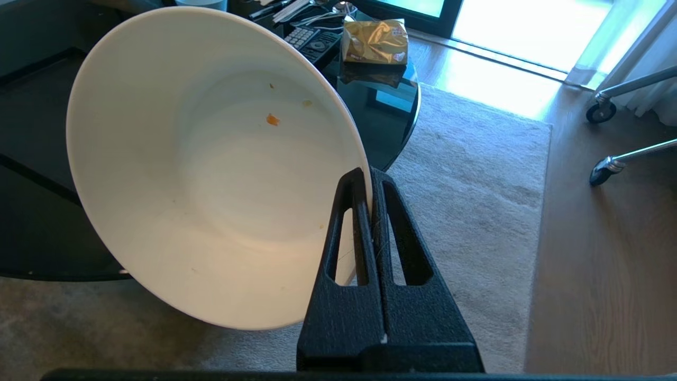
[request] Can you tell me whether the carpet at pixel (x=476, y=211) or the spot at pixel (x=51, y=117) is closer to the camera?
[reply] the spot at pixel (x=51, y=117)
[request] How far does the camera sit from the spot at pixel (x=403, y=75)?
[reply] roughly 69.7 centimeters
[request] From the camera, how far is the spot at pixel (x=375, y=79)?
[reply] roughly 67.7 centimeters
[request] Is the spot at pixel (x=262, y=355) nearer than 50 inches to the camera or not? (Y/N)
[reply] Y
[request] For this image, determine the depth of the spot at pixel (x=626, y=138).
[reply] roughly 136.3 centimeters
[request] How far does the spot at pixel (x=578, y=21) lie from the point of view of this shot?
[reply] roughly 166.1 centimeters
